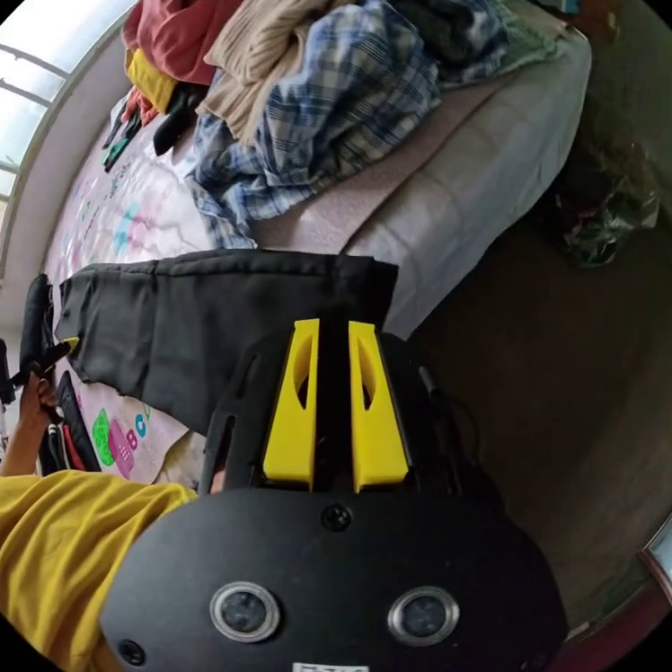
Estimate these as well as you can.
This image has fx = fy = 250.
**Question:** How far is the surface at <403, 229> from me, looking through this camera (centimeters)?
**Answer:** Approx. 21 cm

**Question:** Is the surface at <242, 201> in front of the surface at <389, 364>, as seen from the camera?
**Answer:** No

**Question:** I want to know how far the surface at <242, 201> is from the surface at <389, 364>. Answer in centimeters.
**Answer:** Approx. 25 cm

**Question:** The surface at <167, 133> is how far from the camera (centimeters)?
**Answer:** Approx. 33 cm

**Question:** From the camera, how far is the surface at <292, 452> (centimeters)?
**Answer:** Approx. 6 cm

